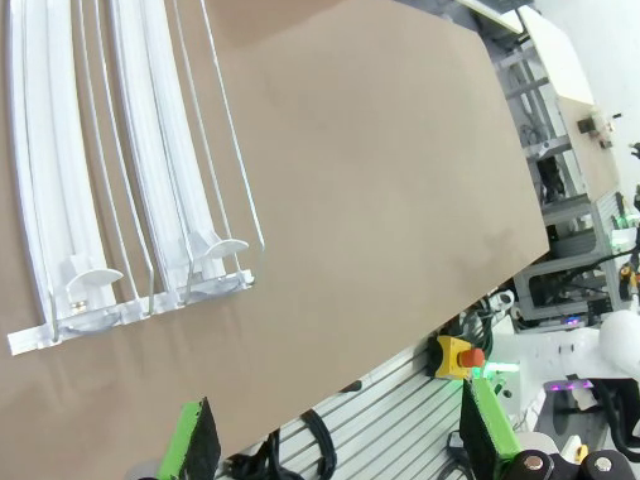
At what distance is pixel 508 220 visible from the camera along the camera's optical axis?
3.064ft

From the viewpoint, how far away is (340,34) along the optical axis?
67.3 cm

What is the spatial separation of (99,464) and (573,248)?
120.56 inches

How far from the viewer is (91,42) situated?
398mm

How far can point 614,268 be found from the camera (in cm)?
234.7

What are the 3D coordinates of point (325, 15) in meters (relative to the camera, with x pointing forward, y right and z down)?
(0.661, 0.007, -0.353)

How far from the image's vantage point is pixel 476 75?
997 millimetres

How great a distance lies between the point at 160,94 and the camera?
0.441m

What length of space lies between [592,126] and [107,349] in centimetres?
343.1

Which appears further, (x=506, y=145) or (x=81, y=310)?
(x=506, y=145)

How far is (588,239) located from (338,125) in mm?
2726

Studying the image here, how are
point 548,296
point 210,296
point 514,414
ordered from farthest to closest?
1. point 548,296
2. point 514,414
3. point 210,296

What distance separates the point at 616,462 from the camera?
82 millimetres

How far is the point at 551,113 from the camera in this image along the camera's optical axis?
460.9cm

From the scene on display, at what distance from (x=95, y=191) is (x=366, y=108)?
430 mm

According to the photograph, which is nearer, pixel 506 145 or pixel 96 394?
pixel 96 394

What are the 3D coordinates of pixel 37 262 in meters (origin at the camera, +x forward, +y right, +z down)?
(0.328, -0.234, 0.014)

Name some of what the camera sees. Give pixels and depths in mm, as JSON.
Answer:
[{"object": "dispenser", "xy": [116, 163], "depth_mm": 398}]
